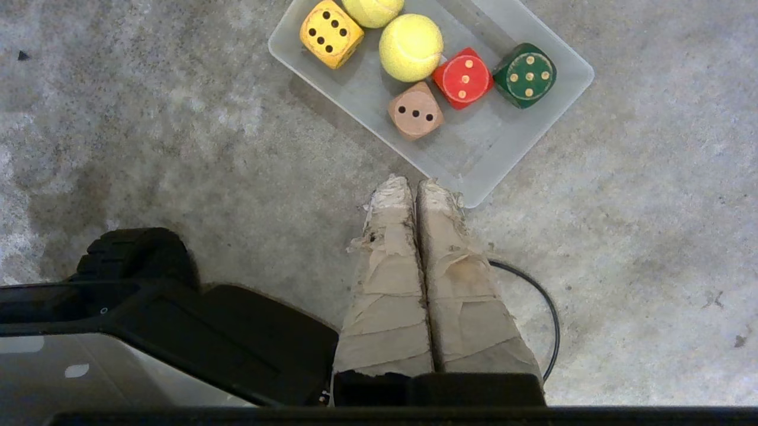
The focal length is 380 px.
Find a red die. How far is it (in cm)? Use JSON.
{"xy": [462, 77], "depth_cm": 37.7}
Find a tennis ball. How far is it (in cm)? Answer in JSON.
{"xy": [411, 36], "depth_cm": 35.8}
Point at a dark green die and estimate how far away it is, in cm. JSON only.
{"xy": [524, 73], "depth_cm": 37.2}
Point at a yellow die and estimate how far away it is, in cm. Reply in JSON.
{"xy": [330, 30], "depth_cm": 36.6}
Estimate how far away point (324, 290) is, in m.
0.525
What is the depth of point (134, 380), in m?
0.306
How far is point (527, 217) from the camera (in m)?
0.475
